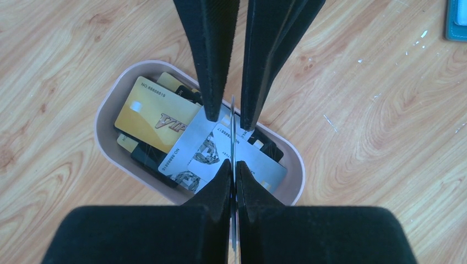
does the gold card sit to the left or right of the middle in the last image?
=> left
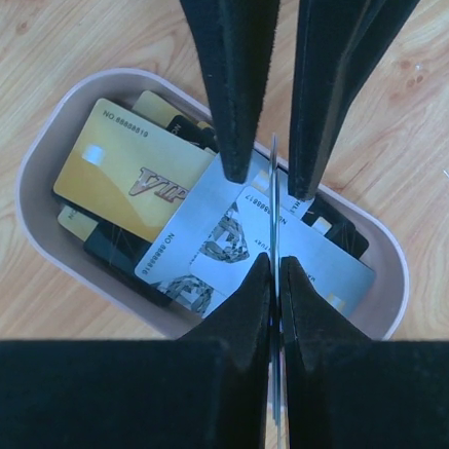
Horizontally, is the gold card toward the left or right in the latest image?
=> left
